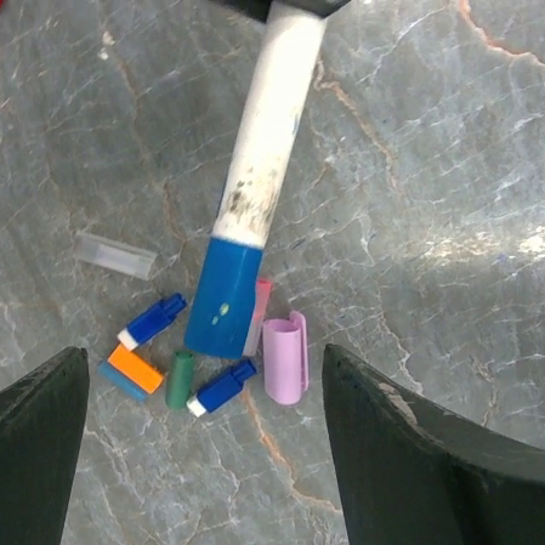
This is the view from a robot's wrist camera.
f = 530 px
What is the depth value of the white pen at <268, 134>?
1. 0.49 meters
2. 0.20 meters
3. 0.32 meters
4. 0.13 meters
4. 0.13 meters

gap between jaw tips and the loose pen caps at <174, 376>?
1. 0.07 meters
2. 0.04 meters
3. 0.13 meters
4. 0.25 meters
3. 0.13 meters

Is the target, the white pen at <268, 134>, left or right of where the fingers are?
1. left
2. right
2. right

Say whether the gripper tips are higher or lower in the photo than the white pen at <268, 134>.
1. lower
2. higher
1. lower

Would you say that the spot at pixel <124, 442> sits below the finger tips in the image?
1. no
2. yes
2. yes

